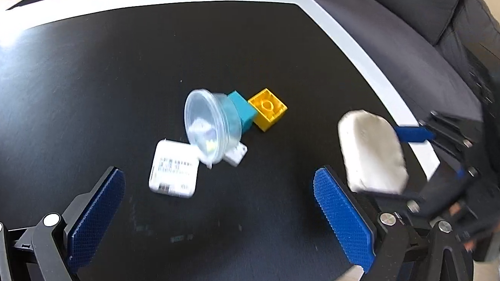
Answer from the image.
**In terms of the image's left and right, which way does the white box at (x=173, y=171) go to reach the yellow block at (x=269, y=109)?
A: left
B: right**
B

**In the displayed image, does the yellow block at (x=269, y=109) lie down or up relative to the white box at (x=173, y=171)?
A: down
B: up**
B

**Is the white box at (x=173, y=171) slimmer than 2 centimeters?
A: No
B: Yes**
A

